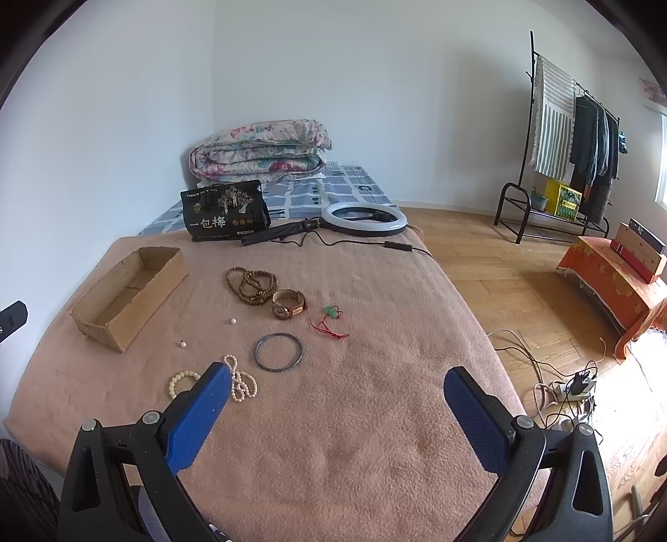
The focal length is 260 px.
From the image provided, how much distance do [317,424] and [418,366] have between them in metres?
0.16

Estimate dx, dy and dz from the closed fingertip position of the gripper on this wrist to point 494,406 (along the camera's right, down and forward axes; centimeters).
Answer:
(5.5, 0.5, -5.8)

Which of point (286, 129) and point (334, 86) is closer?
point (286, 129)

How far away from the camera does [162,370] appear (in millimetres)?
309

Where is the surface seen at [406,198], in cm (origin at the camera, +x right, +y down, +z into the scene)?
(53.9, -69.1, 181.5)

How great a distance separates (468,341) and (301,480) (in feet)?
1.04

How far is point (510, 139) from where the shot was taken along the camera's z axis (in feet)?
4.80

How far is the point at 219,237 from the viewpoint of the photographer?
63.8 centimetres

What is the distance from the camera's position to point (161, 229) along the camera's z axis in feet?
2.46

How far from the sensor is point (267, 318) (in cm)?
40.9

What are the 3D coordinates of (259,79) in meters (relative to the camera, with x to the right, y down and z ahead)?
(-0.496, -1.379, 1.212)

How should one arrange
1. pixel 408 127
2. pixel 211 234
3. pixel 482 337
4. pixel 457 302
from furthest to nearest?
1. pixel 408 127
2. pixel 211 234
3. pixel 457 302
4. pixel 482 337

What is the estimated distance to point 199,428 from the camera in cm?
7.4

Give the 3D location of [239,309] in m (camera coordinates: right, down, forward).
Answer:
(-0.168, 0.034, 0.427)

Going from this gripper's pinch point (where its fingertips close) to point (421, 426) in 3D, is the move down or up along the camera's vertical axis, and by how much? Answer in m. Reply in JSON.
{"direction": "down", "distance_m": 0.127}

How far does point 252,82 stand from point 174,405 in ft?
6.17

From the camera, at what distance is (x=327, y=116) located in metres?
1.43

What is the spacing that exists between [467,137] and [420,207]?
703mm

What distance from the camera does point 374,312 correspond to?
1.393 ft

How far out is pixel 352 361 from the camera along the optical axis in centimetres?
34.6

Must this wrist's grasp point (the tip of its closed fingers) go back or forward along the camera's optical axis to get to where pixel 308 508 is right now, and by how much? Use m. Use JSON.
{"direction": "forward", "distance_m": 0.057}

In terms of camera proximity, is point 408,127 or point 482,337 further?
point 408,127

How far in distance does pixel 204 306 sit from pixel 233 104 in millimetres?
1600

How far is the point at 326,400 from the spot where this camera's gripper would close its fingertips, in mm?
195

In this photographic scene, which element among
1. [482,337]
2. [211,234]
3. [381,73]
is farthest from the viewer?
[381,73]

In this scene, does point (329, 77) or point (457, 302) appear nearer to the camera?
point (457, 302)

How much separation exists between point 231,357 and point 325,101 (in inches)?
66.32
